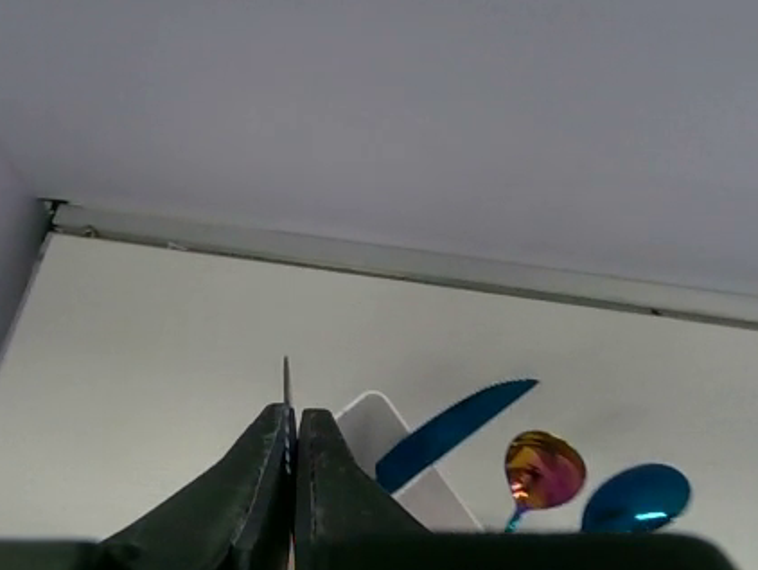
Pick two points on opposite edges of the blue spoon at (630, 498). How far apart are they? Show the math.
True size ≈ 4.6 cm
Opposite edges: (591, 498), (690, 498)
Apparent size = 690 - 591 = 99 px
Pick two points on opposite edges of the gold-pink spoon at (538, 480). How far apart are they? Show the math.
True size ≈ 3.5 cm
Opposite edges: (509, 480), (584, 480)
Apparent size = 584 - 509 = 75 px
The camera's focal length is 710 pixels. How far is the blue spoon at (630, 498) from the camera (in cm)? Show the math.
Depth = focal length × true size / apparent size = 710 × 4.6 / 99 = 33.0 cm
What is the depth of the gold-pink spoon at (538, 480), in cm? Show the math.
Depth = focal length × true size / apparent size = 710 × 3.5 / 75 = 33.1 cm
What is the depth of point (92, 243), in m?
0.576
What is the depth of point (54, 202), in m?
0.608
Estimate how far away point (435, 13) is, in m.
0.356
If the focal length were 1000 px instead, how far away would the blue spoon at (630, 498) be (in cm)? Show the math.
Depth = focal length × true size / apparent size = 1000 × 4.6 / 99 = 46.5 cm
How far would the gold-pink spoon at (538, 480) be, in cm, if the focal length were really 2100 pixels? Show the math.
Depth = focal length × true size / apparent size = 2100 × 3.5 / 75 = 98.0 cm
